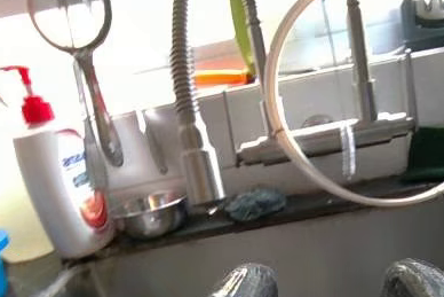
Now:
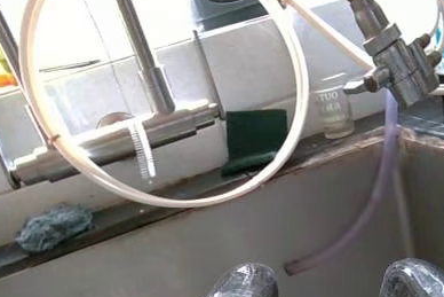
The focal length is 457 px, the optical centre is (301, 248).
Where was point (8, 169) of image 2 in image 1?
[236, 150]
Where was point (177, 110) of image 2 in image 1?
[379, 120]
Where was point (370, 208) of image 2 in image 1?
out of view
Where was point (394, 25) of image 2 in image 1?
out of view
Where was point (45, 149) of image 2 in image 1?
[266, 138]
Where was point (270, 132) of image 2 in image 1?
out of view
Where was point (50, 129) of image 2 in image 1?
[277, 122]
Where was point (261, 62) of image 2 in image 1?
out of view
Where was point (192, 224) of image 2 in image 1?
[371, 220]
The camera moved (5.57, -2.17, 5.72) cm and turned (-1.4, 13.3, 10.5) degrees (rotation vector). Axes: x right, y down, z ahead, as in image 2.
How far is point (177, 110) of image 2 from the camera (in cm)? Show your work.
Match in image 1: (379, 120)
Lens distortion: small
Without the rotation = (379, 120) rotated by (1.4, -13.3, -10.5) degrees = (247, 106)
Parallax in x = 247 − 177 = 70 px
Pixels from centre = 247 − 301 = -54 px
Depth = (focal length × move right − pixels from centre × move ahead) / parallax = (457 × 5.57 − (-54) × 5.72) / 70 = (2545.49 − (-308.88)) / 70 = 2854.37 / 70 = 40.8 cm
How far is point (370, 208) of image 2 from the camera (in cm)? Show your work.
Match in image 1: out of view, so can't triangulate
Depth ≈ 48.0 cm
